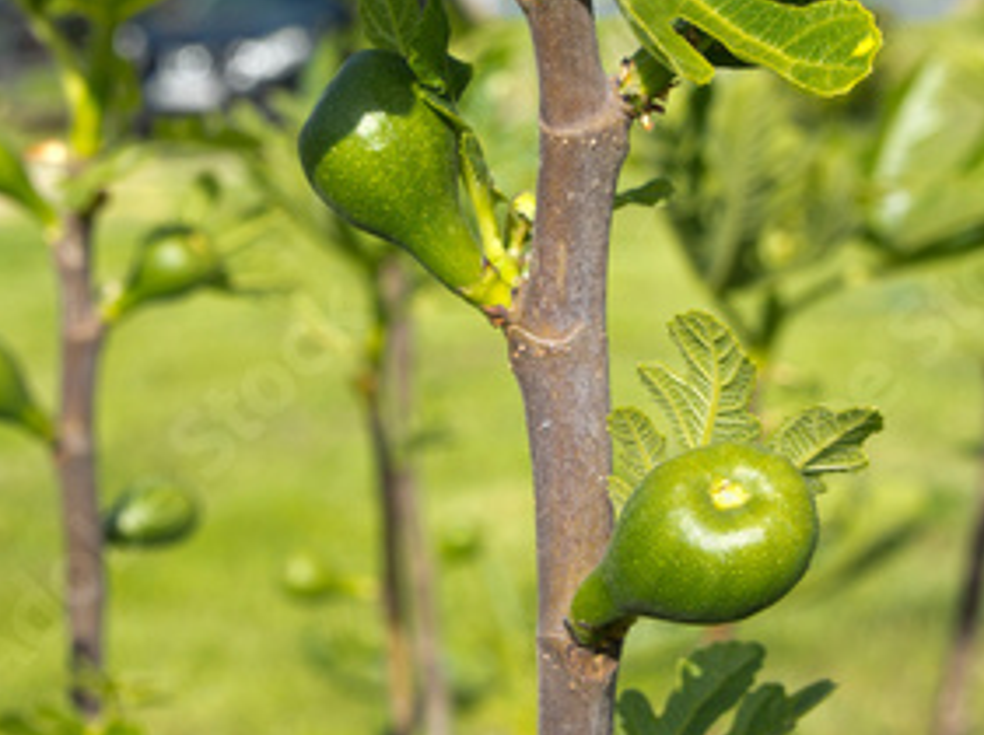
Along the camera's viewing axis, the unripe fig at [393, 169] is 0.557 m out.
From the lens, the point at [586, 600] is about 0.537 m away.
The depth of the point at [397, 12] is 0.565 m.
